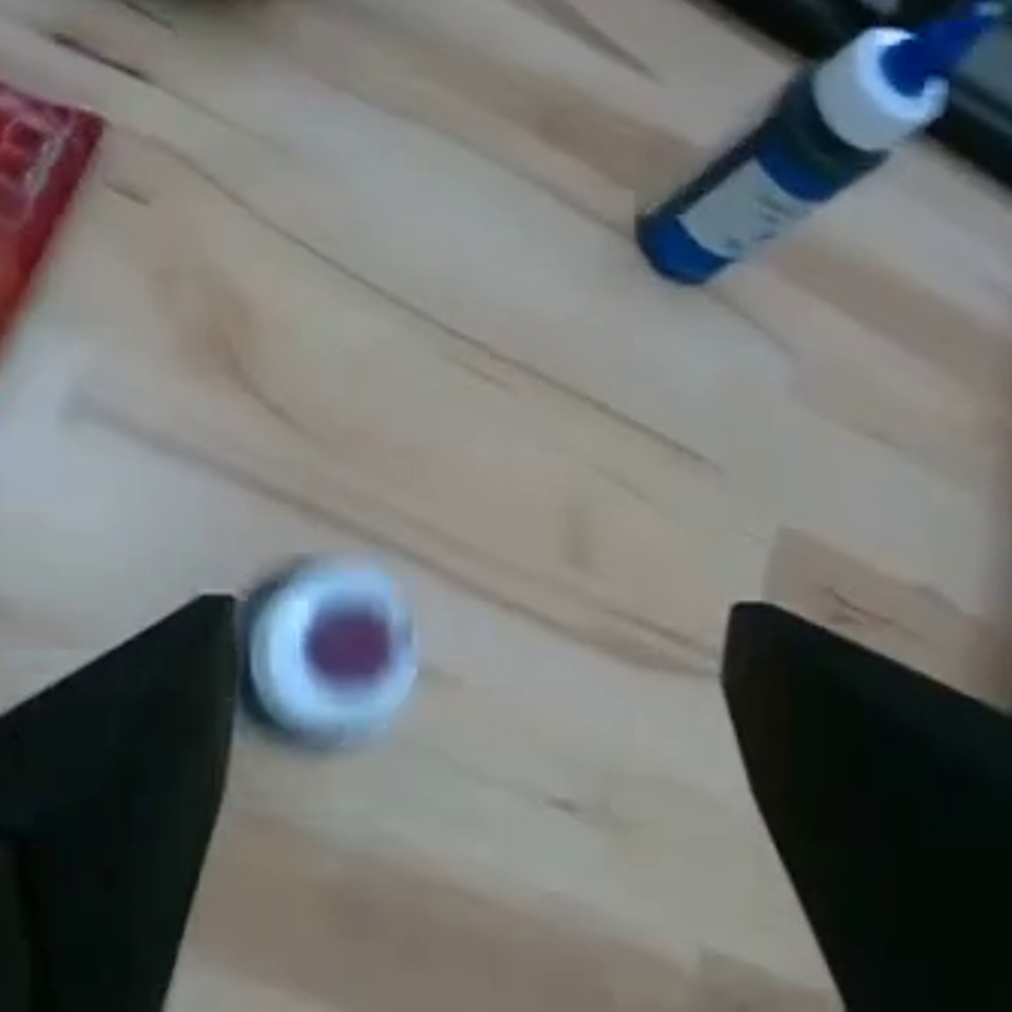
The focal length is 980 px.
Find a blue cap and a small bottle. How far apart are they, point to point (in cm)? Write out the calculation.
Blue cap: at (925, 55), depth: about 24.0 cm
Small bottle: at (871, 95), depth: about 24.8 cm
Gap in the image plane: about 1.2 cm
Depth gap = 24.8 - 24.0 = 0.8 cm
Total distance = sqrt(gap in the image plane^2 + depth gap^2) = sqrt(1.2^2 + 0.8^2) = 1.4 cm
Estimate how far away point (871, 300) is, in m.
0.362
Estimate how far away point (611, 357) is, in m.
0.317
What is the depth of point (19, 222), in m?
0.249
